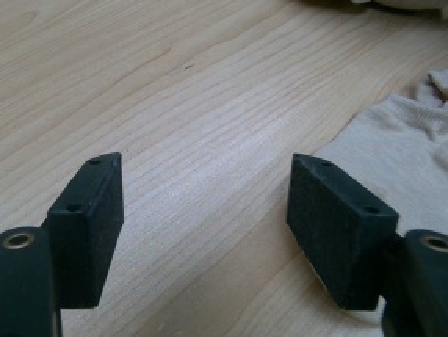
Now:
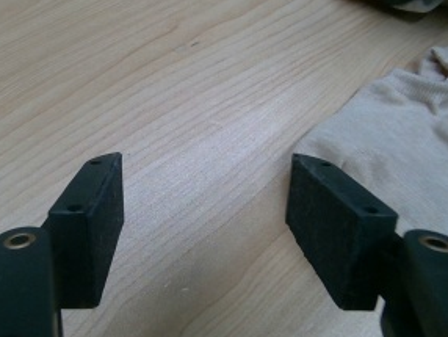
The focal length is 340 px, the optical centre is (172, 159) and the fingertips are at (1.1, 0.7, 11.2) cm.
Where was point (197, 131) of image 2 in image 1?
[192, 160]
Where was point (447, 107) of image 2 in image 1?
[445, 133]
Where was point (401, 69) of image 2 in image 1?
[398, 94]
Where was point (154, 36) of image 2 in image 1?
[147, 59]
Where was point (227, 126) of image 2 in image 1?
[223, 154]
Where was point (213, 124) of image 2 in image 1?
[208, 153]
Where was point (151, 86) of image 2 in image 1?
[144, 113]
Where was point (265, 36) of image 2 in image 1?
[260, 59]
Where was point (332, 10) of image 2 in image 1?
[329, 30]
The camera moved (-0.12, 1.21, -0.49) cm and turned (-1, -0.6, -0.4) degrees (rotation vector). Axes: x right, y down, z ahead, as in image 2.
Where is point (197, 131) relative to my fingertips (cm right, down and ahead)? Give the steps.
In image 1: (192, 160)
Lens distortion: small
Without the rotation = (192, 160) rotated by (1, 0.6, 0.4) degrees = (196, 154)
Disparity in y = 154 − 131 = 23 px
Pixels from centre = 154 − 159 = -5 px
Depth = (focal length × move down − pixels from centre × move ahead) ÷ disparity = (340 × 1.21 − (-5) × (-0.49)) ÷ 23 = (411.4 − 2.45) ÷ 23 = 408.95 ÷ 23 = 17.8 cm
Right of the camera = (x − centre x) × depth ÷ focal length = (197 − 172) × 17.8 ÷ 340 = 1.3 cm
Down from the camera = (y − centre y) × depth ÷ focal length = (131 − 159) × 17.8 ÷ 340 = -1.5 cm
From the fingertips = (right, down, depth) − fingertips = (1.3, -1.5, 17.8) − (1.1, 0.7, 11.2) = (0.2, -2.2, 6.6) cm
Between the fingers? no
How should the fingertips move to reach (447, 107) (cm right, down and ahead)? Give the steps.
In image 1: (445, 133)
Lens distortion: small
Without the rotation = (445, 133) rotated by (1, 0.6, 0.4) degrees = (452, 129)
Disparity in y = 129 − 107 = 22 px
Pixels from centre = 129 − 159 = -30 px
Depth = (focal length × move down − pixels from centre × move ahead) ÷ disparity = (340 × 1.21 − (-30) × (-0.49)) ÷ 22 = (411.4 − 14.7) ÷ 22 = 396.7 ÷ 22 = 18.0 cm
Right of the camera = (x − centre x) × depth ÷ focal length = (447 − 172) × 18.0 ÷ 340 = 14.6 cm
Down from the camera = (y − centre y) × depth ÷ focal length = (107 − 159) × 18.0 ÷ 340 = -2.8 cm
From the fingertips = (right, down, depth) − fingertips = (14.6, -2.8, 18.0) − (1.1, 0.7, 11.2) = (13.5, -3.5, 6.8) cm
Between the fingers? no
